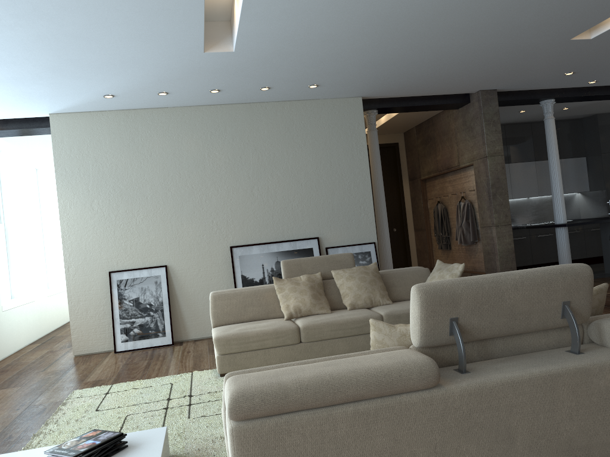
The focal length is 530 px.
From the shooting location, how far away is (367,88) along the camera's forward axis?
690 cm

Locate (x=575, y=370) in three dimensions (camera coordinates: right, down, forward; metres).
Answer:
(1.01, 0.53, 1.97)

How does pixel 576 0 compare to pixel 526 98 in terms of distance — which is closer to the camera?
pixel 576 0

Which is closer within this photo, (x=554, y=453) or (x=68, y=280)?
(x=554, y=453)

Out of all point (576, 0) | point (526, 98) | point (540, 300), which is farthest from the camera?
point (526, 98)

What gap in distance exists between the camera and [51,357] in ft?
21.4

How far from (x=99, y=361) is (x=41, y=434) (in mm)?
2442

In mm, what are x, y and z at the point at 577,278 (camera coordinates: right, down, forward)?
(1118, 206, 2167)

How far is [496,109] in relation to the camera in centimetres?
765

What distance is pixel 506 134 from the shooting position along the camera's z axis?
34.9 ft

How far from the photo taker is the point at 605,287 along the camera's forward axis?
2.40 m

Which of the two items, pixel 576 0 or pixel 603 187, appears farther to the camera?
pixel 603 187

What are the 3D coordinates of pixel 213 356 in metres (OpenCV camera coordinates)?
(-0.97, 1.36, 5.60)

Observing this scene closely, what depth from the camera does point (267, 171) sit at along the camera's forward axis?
22.9 ft

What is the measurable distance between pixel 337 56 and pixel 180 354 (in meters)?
3.66

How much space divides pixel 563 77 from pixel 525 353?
20.8 feet

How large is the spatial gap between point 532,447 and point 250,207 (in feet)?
17.5

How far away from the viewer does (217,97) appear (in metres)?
6.55

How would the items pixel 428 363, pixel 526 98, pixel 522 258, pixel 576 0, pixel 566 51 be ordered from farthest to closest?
pixel 522 258 → pixel 526 98 → pixel 566 51 → pixel 576 0 → pixel 428 363

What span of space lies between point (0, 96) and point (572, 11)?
5801mm

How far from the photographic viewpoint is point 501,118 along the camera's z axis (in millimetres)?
10007

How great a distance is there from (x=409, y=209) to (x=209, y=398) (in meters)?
7.20

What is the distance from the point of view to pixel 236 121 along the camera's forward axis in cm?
693
